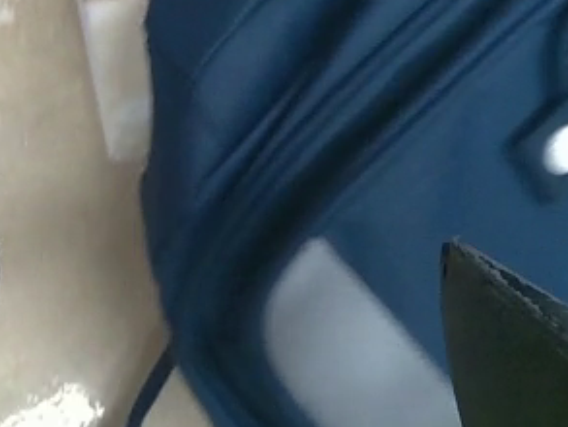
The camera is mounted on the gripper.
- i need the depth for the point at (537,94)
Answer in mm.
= 208
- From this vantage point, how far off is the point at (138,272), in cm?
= 29.4
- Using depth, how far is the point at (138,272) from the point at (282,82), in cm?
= 12.7
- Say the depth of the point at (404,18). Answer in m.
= 0.198
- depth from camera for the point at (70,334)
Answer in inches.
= 11.4
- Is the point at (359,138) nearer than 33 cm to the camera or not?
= yep
